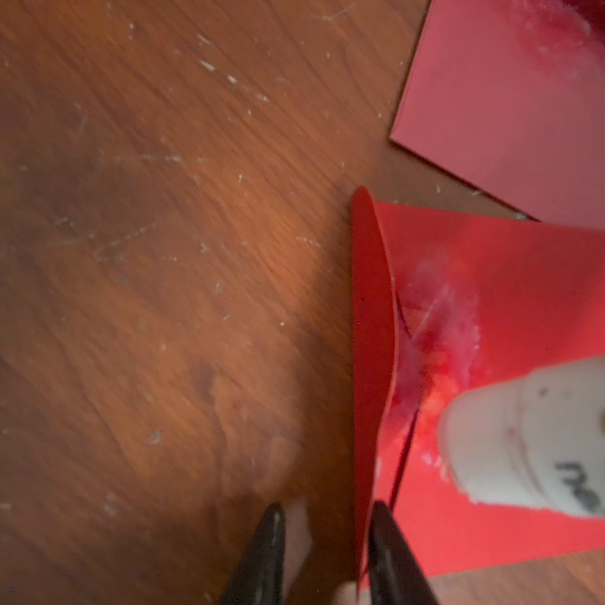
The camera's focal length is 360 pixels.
The red envelope located at (519, 110) sits 15.9 cm from the gripper's fingertips.
